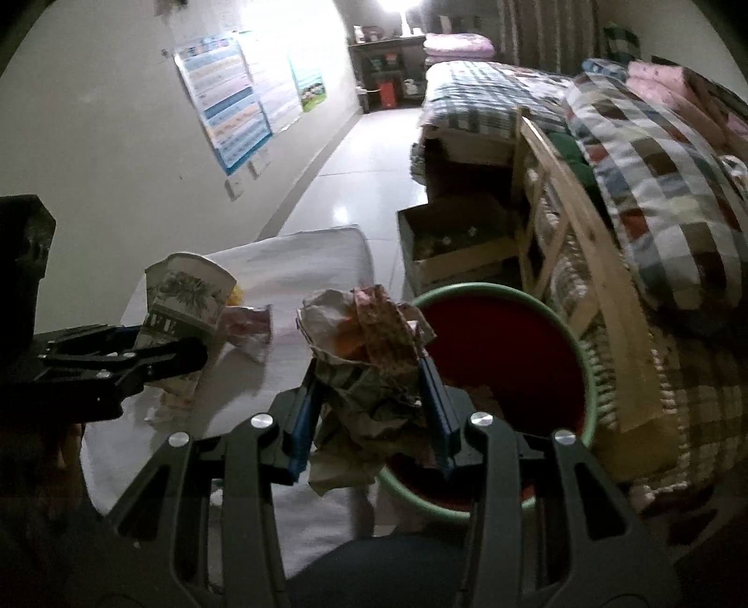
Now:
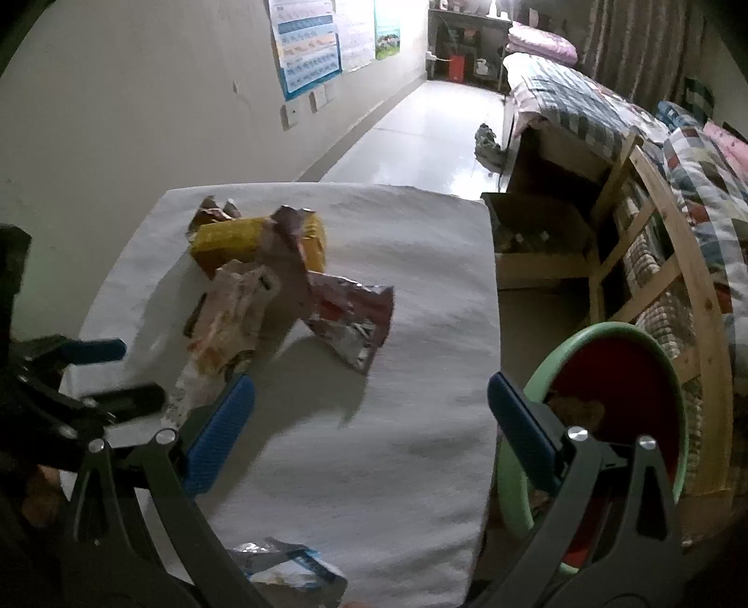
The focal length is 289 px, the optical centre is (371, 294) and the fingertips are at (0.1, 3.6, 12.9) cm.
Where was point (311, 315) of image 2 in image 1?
[227, 334]
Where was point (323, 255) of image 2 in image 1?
[237, 296]
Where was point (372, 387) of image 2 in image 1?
[268, 373]
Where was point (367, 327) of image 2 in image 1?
[262, 335]
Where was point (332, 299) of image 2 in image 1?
[238, 321]
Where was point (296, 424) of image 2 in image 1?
[226, 404]
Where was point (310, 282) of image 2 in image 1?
[224, 313]
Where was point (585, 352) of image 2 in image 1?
[432, 317]
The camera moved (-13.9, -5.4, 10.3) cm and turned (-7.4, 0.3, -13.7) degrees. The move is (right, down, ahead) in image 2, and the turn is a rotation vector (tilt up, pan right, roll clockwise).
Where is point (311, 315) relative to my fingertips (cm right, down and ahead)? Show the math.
Same point in image 1: (227, 334)
Lens distortion: too large to triangulate
Depth by eye ≈ 22.2 cm
Right of the camera = (x - centre x) × depth / focal length = (311 - 371) × 22.2 / 289 = -4.6 cm
Down from the camera = (y - centre y) × depth / focal length = (315 - 294) × 22.2 / 289 = 1.6 cm
Offset = (right, down, depth) - fingertips = (-4.6, 1.6, 22.2) - (0.1, 3.6, 12.9) = (-4.7, -2.0, 9.3) cm
Between the fingers? no
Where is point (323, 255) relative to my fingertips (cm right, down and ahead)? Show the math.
Same point in image 1: (237, 296)
Lens distortion: too large to triangulate
Depth by eye ≈ 27.9 cm
Right of the camera = (x - centre x) × depth / focal length = (323 - 371) × 27.9 / 289 = -4.6 cm
Down from the camera = (y - centre y) × depth / focal length = (255 - 294) × 27.9 / 289 = -3.8 cm
Offset = (right, down, depth) - fingertips = (-4.6, -3.8, 27.9) - (0.1, 3.6, 12.9) = (-4.7, -7.4, 15.0) cm
Between the fingers? no
